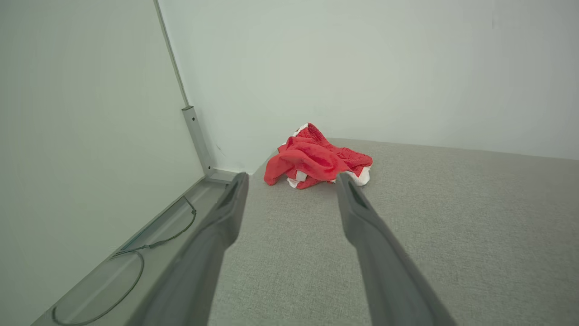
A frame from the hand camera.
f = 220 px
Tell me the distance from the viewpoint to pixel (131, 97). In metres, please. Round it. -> About 0.63 metres from the camera.
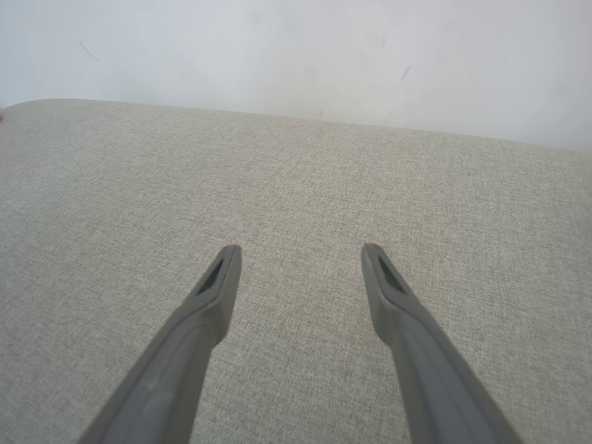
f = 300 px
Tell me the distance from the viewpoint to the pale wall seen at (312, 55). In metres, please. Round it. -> About 0.40 metres from the camera.
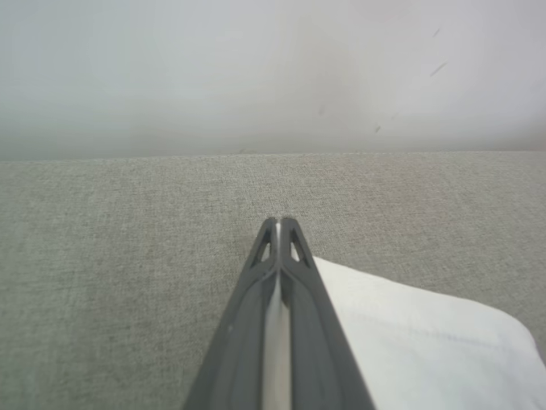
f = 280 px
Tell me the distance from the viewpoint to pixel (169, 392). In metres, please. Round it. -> About 0.09 metres from the camera.
